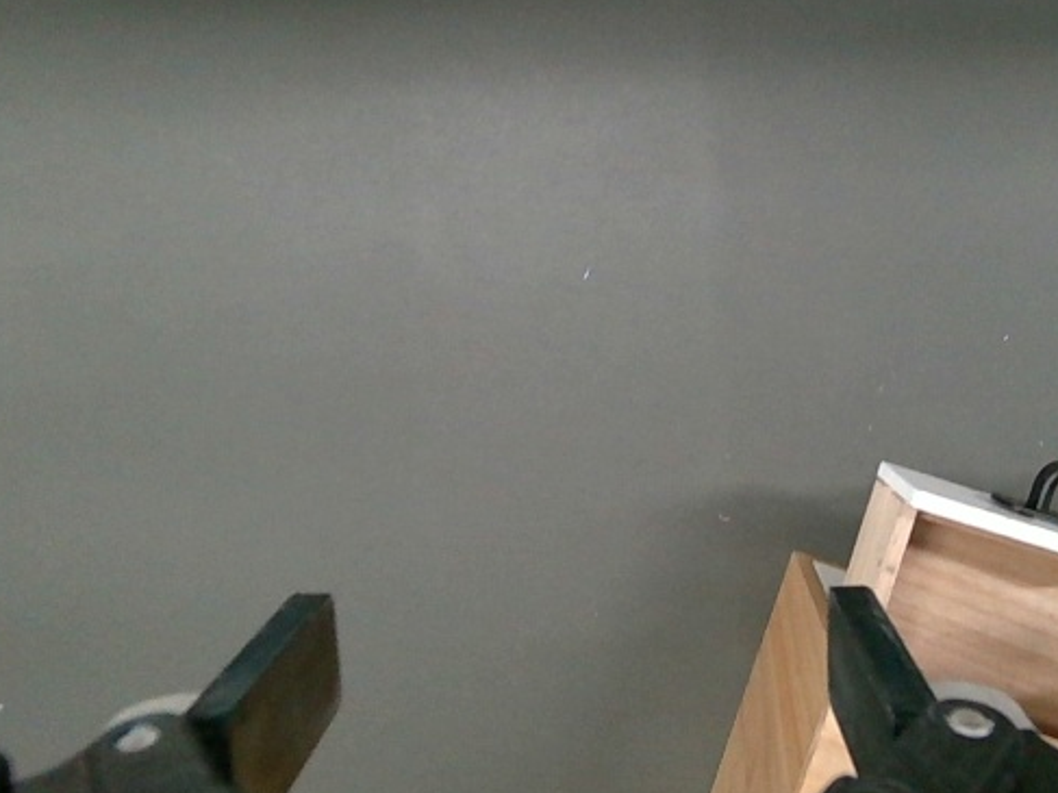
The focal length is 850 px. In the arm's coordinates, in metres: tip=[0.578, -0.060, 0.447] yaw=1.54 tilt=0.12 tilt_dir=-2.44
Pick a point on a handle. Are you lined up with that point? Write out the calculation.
Handle: pixel (1046, 485)
Going straight down, the gripper lands at: (676, 410)
Offset right in the image ~ 0.203 m
Offset up in the image ~ -0.027 m
Image right, in the arm's axes = (cos(yaw), sin(yaw)) = (cos(1.54), sin(1.54)) = (0.031, 1.000)
Image up, in the arm's axes = (-sin(yaw), cos(yaw)) = (-1.000, 0.031)
Move = offset right * image right + offset up * image up = 0.203 * (0.031, 1.000) + (-0.027) * (-1.000, 0.031) = (0.033, 0.202) m
Goal = tip + move = (0.578, -0.060) + (0.033, 0.202) = (0.611, 0.142) m
Distance to move = sqrt(0.033**2 + 0.202**2) = 0.205 m
Lined up (within 0.02 m)? 0.205 >= 0.02, so no
